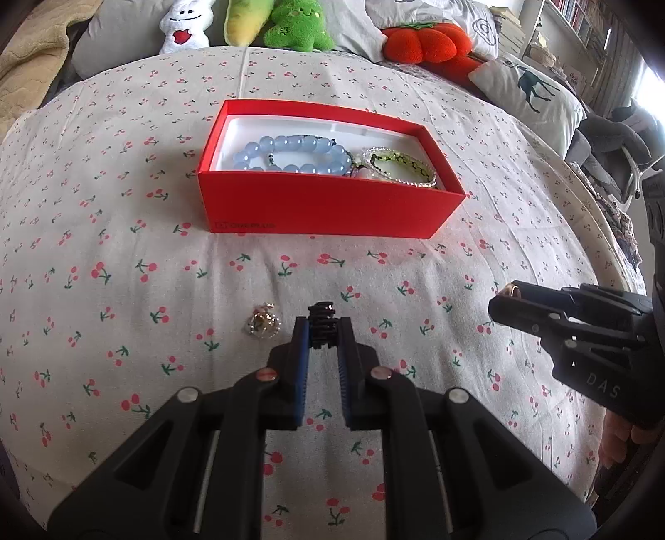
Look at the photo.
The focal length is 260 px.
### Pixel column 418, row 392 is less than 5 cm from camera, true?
Nope.

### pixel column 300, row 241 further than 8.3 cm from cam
Yep.

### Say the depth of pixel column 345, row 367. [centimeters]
That's 8.4 cm.

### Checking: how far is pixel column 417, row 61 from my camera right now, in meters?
It's 0.567 m away.

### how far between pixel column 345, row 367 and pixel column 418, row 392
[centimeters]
~2.7 cm

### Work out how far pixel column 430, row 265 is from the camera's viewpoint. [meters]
Somewhere near 0.181 m.

